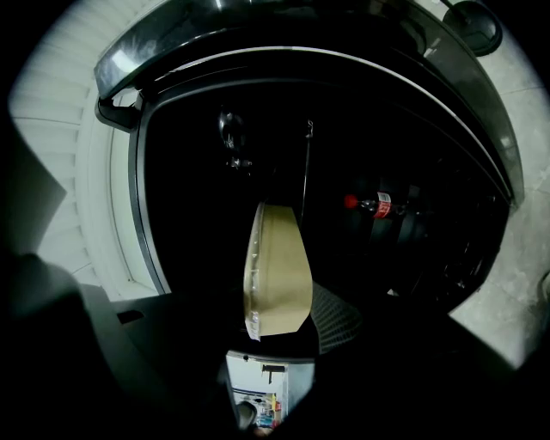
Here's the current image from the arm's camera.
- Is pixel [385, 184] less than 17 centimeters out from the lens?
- No.
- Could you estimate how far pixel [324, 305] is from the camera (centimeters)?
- Measured from the camera, pixel [324, 305] is 7.4 centimeters away.
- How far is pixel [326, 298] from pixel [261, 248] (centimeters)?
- The 3D distance between pixel [326, 298] and pixel [261, 248] comes to 5.8 centimeters.
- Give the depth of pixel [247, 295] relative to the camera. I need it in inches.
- In this image, the depth of pixel [247, 295] is roughly 3.1 inches.
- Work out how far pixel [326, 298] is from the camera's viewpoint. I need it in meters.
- From where the picture was taken, pixel [326, 298] is about 0.072 meters away.
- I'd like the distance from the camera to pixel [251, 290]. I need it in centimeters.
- Looking through the camera, pixel [251, 290] is about 8.0 centimeters away.
